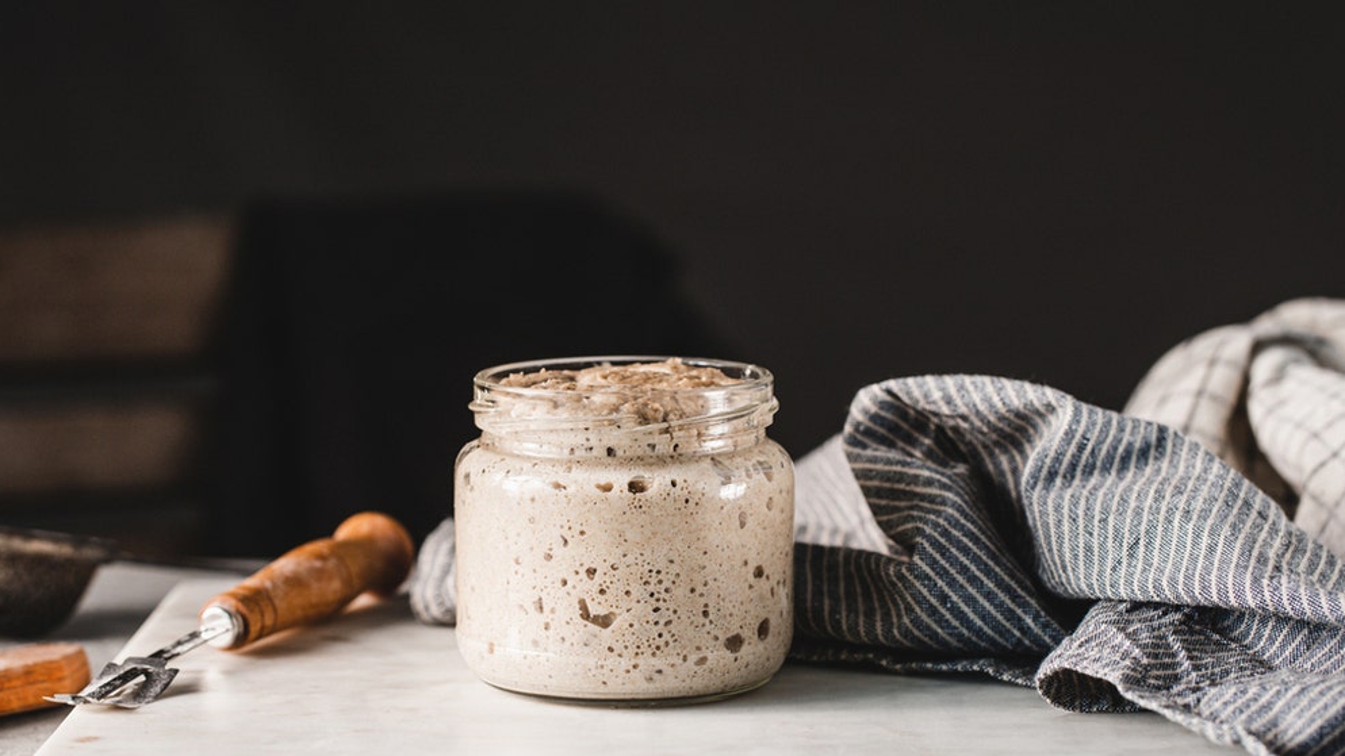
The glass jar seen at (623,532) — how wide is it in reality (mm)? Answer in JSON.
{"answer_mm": 86}
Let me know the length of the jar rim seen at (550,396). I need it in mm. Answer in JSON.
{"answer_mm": 75}
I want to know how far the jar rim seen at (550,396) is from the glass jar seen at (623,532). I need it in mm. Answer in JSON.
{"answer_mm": 39}
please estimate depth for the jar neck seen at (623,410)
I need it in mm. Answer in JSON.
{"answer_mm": 594}
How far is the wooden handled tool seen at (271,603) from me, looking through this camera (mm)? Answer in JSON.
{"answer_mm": 678}
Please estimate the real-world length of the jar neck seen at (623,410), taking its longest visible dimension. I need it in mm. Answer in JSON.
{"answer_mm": 75}
